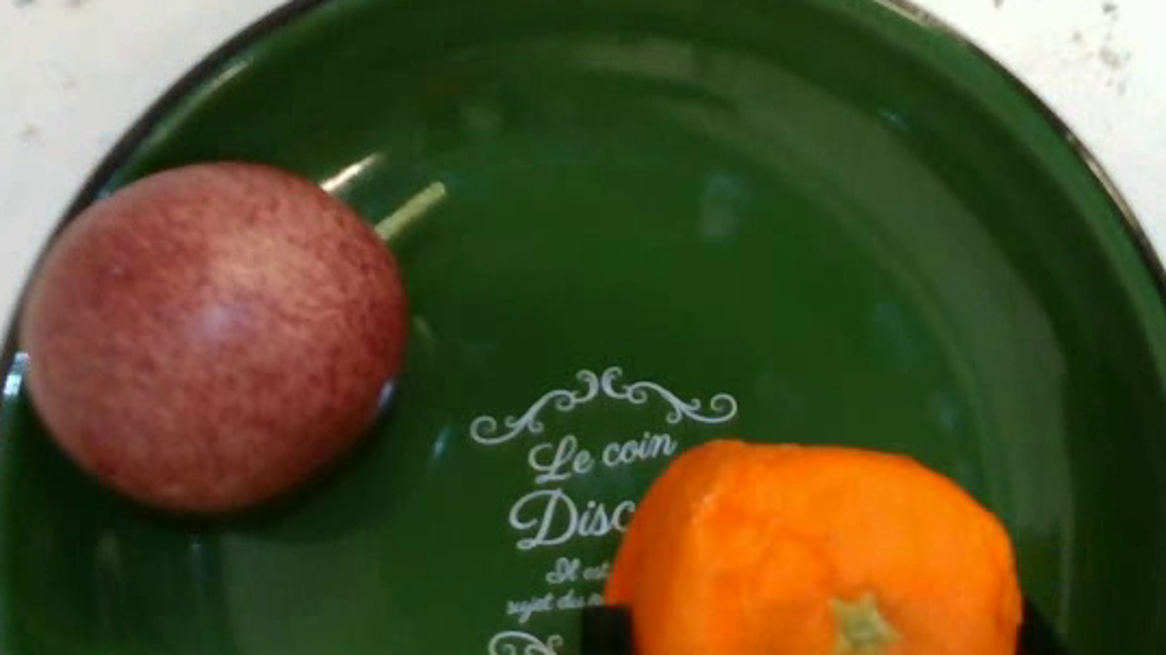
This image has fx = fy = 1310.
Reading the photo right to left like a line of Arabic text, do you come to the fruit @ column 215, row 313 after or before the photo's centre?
After
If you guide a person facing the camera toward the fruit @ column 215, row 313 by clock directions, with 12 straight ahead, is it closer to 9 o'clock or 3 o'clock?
3 o'clock
